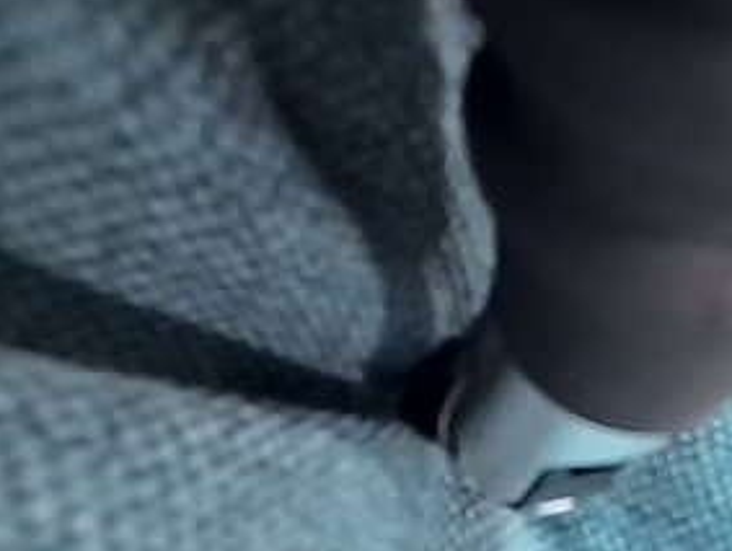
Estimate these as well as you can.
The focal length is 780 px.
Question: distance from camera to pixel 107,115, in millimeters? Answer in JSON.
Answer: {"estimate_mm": 80}

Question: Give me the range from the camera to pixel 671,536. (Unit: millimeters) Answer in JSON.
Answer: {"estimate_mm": 108}

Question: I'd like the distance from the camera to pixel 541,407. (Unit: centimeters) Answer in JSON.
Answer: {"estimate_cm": 8.5}

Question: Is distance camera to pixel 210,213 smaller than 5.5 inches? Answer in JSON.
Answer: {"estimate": true}

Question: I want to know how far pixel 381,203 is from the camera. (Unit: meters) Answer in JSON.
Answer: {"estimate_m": 0.103}

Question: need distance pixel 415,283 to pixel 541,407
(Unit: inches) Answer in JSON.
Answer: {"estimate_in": 1.2}

